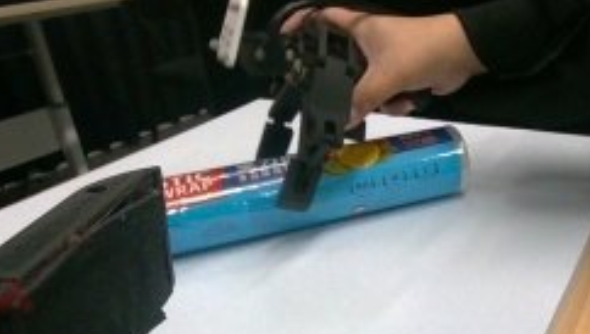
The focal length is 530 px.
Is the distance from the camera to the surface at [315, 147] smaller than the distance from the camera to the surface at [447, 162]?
Yes
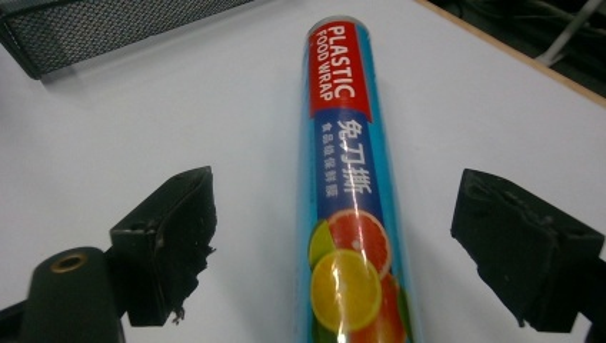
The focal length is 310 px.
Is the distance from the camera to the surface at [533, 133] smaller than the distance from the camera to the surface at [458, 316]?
No
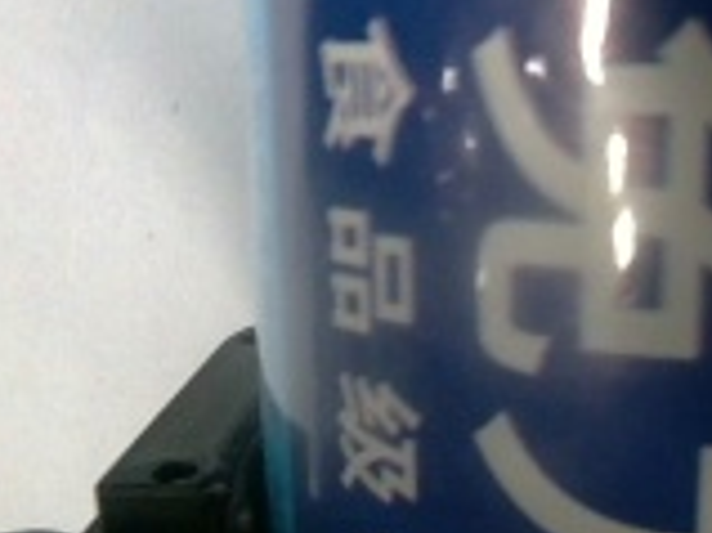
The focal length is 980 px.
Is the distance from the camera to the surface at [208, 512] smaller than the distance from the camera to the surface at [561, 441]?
No
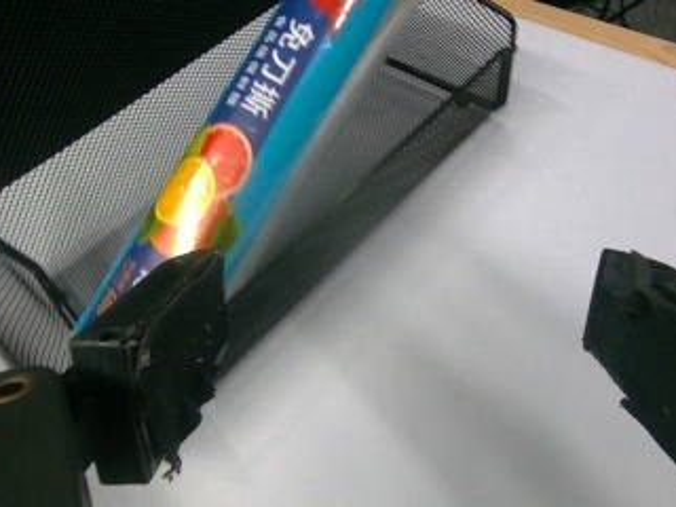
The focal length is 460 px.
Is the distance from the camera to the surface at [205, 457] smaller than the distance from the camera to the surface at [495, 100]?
Yes
